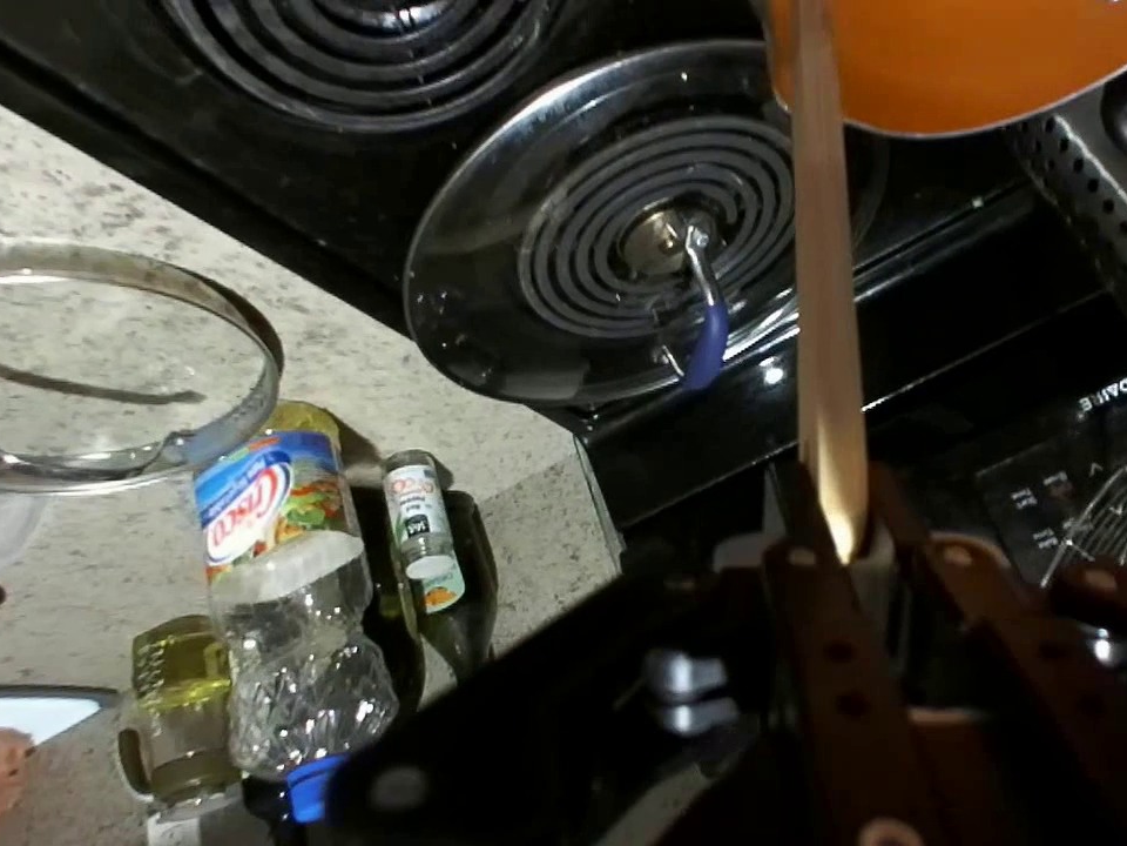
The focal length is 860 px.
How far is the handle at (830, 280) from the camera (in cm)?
16.6
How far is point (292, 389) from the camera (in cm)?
61.0
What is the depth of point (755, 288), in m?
0.605
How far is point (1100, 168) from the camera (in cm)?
44.7
